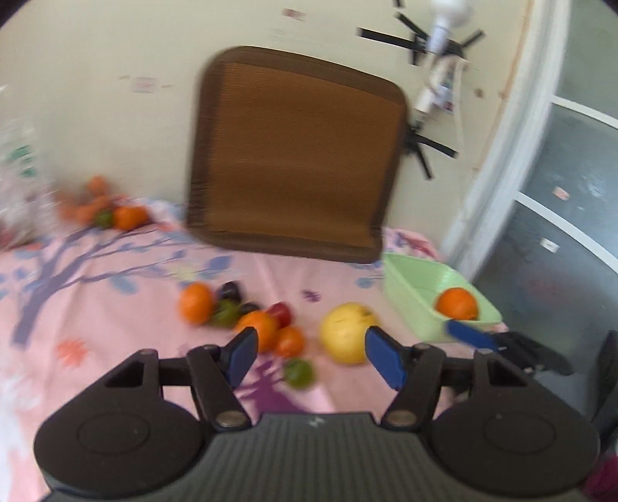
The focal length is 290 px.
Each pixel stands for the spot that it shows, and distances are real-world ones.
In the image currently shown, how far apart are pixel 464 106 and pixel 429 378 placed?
68.0 cm

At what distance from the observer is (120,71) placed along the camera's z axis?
11.49 inches

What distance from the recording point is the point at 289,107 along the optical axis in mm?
414

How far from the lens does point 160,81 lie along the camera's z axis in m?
0.330

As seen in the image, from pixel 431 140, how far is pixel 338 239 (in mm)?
304

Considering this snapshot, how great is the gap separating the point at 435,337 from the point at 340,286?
15.4 centimetres

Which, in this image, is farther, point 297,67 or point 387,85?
point 387,85

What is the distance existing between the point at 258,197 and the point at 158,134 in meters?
0.206

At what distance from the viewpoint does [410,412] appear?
0.061 m

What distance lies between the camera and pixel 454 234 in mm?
710

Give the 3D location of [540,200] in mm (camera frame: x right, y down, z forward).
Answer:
(511, -150, 497)

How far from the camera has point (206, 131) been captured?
0.398m

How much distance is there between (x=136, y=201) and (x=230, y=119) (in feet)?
0.677

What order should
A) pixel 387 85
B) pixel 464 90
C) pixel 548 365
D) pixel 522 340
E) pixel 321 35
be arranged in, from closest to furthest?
pixel 548 365 → pixel 522 340 → pixel 321 35 → pixel 387 85 → pixel 464 90

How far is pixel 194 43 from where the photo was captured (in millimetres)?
314

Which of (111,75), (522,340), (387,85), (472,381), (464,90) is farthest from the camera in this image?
(464,90)

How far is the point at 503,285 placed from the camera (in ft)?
1.918

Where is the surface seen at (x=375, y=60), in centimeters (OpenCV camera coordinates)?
(10.9, -37.4, 41.9)

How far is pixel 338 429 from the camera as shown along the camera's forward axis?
56 mm

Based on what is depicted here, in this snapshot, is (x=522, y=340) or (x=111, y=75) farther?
(x=111, y=75)

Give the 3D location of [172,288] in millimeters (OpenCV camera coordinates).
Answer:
(-160, 25, 293)

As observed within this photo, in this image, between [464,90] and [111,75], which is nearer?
[111,75]

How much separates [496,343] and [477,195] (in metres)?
0.553
